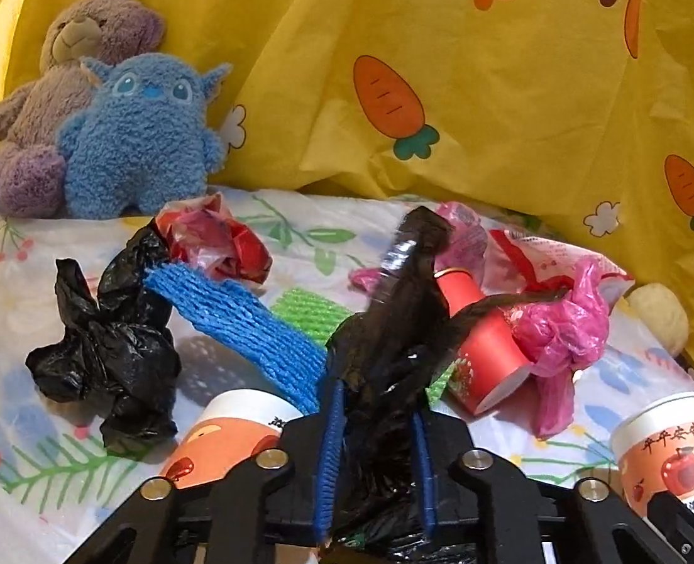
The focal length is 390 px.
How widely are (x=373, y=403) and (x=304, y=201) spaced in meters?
0.37

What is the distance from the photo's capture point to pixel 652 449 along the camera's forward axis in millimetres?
134

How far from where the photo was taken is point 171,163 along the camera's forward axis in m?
0.35

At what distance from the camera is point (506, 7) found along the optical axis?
0.36 meters

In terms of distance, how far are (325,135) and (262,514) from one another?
1.414 feet

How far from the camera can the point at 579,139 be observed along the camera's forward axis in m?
0.40

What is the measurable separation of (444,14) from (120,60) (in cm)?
43.9

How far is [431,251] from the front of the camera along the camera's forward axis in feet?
0.33

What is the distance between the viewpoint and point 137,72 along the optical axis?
1.058ft

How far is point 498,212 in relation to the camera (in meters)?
0.53

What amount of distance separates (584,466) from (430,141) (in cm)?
44.1

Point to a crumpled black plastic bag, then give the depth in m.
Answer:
[387, 359], 0.096 m

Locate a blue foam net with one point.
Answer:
[249, 327]

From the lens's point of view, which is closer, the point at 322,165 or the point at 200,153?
the point at 200,153

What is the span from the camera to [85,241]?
0.28m

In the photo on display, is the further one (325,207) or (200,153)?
(325,207)

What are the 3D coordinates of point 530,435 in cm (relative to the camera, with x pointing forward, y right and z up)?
(21.9, 12.1, -10.2)

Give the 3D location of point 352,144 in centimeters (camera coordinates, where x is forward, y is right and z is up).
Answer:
(46.0, 0.5, 17.2)
